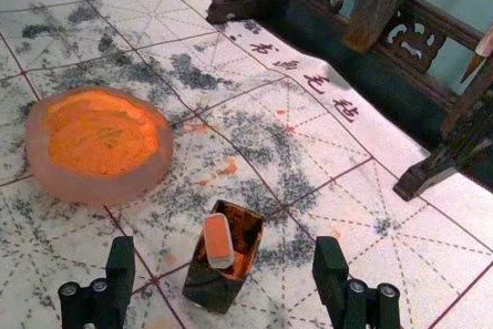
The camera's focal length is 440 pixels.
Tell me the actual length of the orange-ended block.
2.4 centimeters
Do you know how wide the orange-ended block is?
1.2 centimeters
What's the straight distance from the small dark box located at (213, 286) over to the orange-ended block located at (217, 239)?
3.8 centimeters
